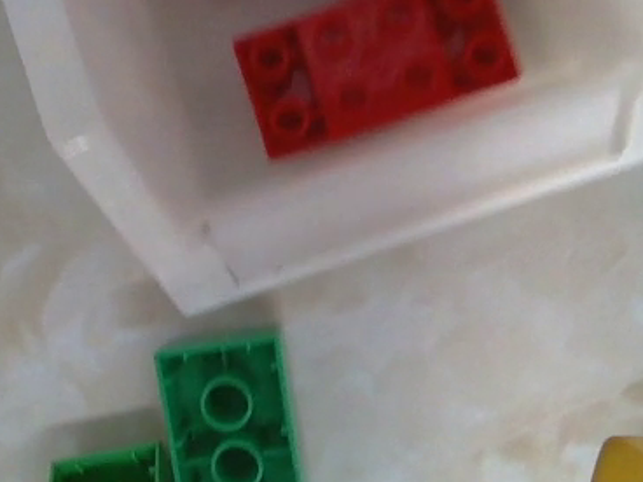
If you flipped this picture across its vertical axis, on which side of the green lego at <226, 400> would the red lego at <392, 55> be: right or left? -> Left
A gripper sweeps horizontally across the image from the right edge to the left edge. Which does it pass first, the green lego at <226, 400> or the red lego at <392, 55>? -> The red lego
